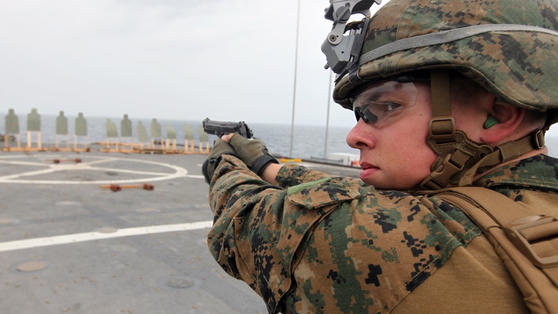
deeper of the pistol and the sunglasses = pistol
the black glove seen at x=252, y=152 z distance from camera (metres) = 1.020
distance from the pistol seen at x=227, y=128 to the black glove seen at x=252, y=152 (metres) = 0.346
the sunglasses seen at x=383, y=100 to the point at x=537, y=92 dist (metres) = 0.186
the point at x=440, y=9 camera depth (metres) = 0.618
depth reading for the point at x=549, y=51 (metres) = 0.590
measured distance the point at x=305, y=279 to the point at x=440, y=9 (metres) = 0.402
